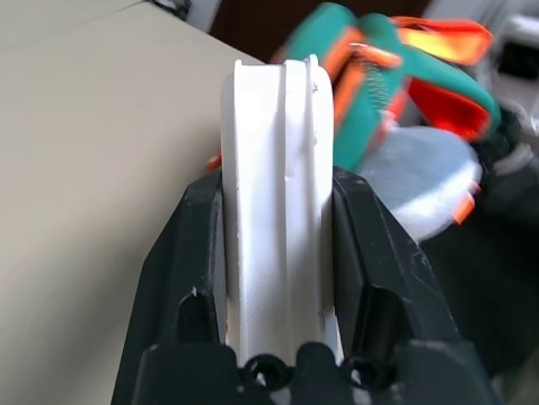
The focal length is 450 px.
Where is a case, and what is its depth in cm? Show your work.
Pixel: (279, 187)
Edge pixels: (226, 213), (329, 209)
Size in the image = sqrt((329 - 226)^2 + (213 - 209)^2) = 103 px
True size ≈ 2.6 cm
Depth = focal length * true size / size in the image = 450 * 2.6 / 103 = 11.4 cm
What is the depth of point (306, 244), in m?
0.110
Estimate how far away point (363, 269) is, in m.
0.083
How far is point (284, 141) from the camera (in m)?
0.109
